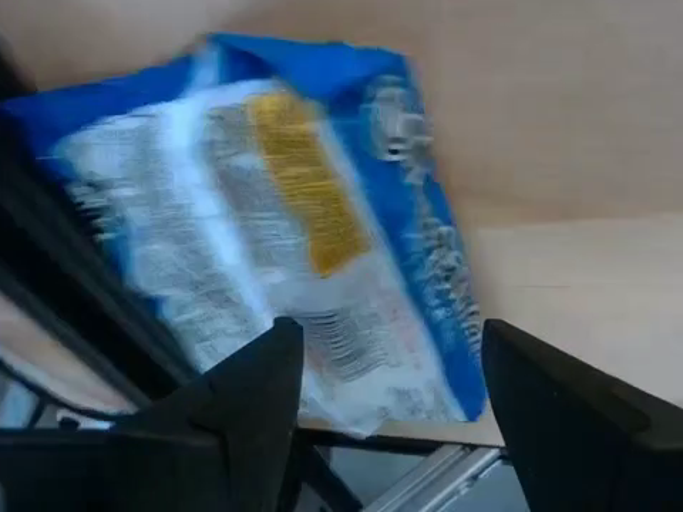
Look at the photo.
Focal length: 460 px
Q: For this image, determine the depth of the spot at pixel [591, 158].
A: 10.7cm.
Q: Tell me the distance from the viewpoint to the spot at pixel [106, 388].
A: 27.4cm.
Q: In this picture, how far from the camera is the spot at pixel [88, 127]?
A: 11.7cm.
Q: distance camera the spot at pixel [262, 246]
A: 10.3cm.
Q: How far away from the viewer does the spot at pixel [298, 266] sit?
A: 10.6cm.
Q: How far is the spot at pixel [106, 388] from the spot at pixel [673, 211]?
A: 28.9cm.
